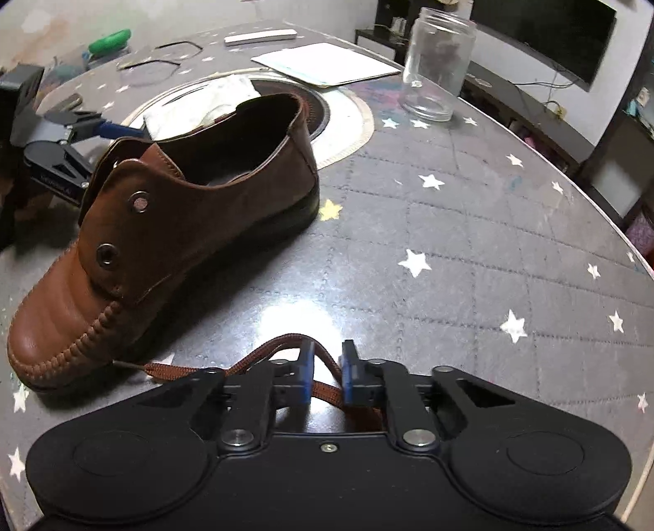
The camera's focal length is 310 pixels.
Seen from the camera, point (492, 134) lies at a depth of 36.4 centimeters.
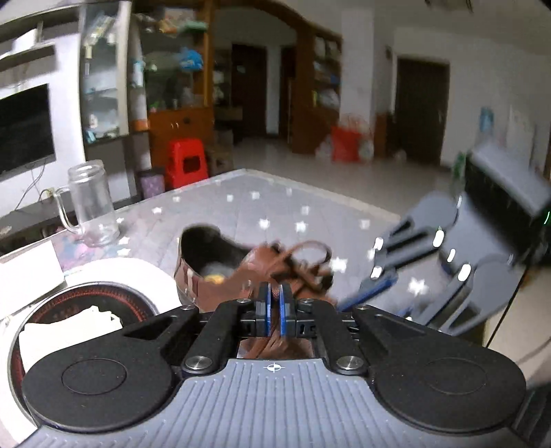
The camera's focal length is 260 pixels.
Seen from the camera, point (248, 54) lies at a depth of 441.9 centimeters.
